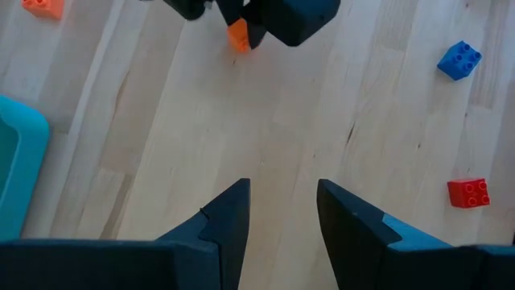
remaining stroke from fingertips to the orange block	0.240 metres.
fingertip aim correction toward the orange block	Left: 0.036 metres / up: 0.074 metres.
